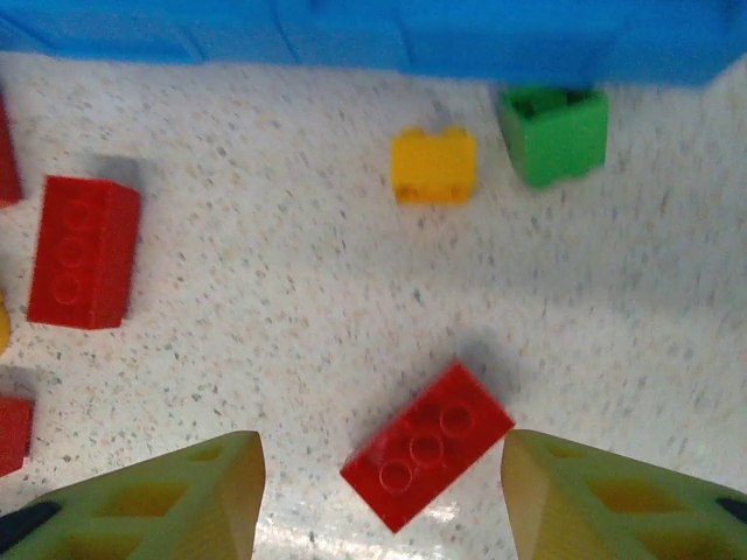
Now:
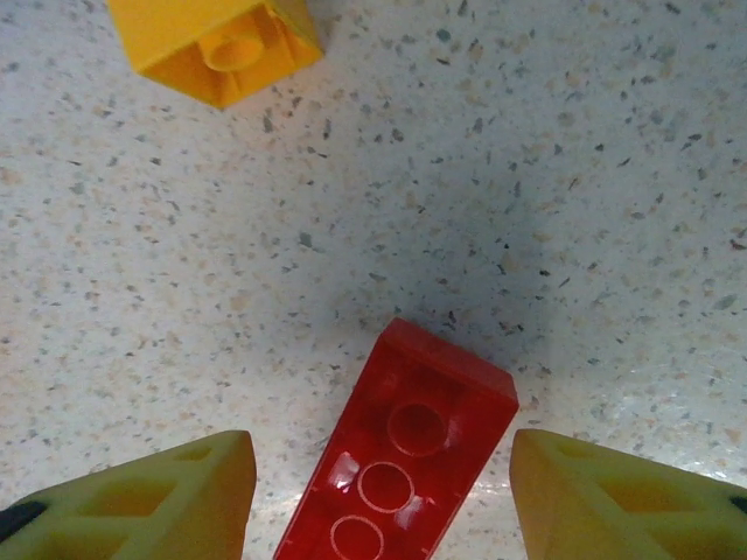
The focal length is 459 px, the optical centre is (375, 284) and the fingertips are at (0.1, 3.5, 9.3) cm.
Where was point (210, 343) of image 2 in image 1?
[328, 332]
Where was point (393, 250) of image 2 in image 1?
[465, 319]
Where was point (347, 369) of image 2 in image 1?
[411, 377]
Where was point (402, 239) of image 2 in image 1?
[472, 316]
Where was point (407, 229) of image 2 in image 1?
[477, 312]
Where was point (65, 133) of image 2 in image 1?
[290, 173]
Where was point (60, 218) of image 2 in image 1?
[261, 219]
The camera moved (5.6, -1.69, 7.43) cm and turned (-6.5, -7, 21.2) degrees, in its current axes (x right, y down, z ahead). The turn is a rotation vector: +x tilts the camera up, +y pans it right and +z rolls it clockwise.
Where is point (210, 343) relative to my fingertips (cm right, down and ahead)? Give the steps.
In image 1: (328, 332)
Lens distortion: small
Without the rotation = (328, 332) rotated by (6.5, 7, -21.2) degrees = (394, 284)
Parallax in x = 394 − 210 = 184 px
Pixels from centre = 394 − 375 = 19 px
Depth = (focal length × move right − pixels from centre × move ahead) / parallax = (459 × 5.6 − 19 × 7.43) / 184 = (2570.4 − 141.17) / 184 = 2429.23 / 184 = 13.2 cm
Right of the camera = (x − centre x) × depth / focal length = (210 − 375) × 13.2 / 459 = -4.7 cm
Down from the camera = (y − centre y) × depth / focal length = (343 − 284) × 13.2 / 459 = 1.7 cm
From the fingertips = (right, down, depth) − fingertips = (-4.7, 1.7, 13.2) − (0.1, 3.5, 9.3) = (-4.8, -1.8, 3.9) cm
Is that point where the fingertips would close? no
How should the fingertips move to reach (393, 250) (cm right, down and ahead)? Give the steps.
In image 1: (465, 319)
Lens distortion: small
Without the rotation = (465, 319) rotated by (6.5, 7, -21.2) degrees = (521, 222)
Parallax in x = 521 − 393 = 128 px
Pixels from centre = 521 − 375 = 146 px
Depth = (focal length × move right − pixels from centre × move ahead) / parallax = (459 × 5.6 − 146 × 7.43) / 128 = (2570.4 − 1084.78) / 128 = 1485.62 / 128 = 11.6 cm
Right of the camera = (x − centre x) × depth / focal length = (393 − 375) × 11.6 / 459 = 0.5 cm
Down from the camera = (y − centre y) × depth / focal length = (250 − 284) × 11.6 / 459 = -0.9 cm
From the fingertips = (right, down, depth) − fingertips = (0.5, -0.9, 11.6) − (0.1, 3.5, 9.3) = (0.4, -4.4, 2.3) cm
Is that point where the fingertips would close? no
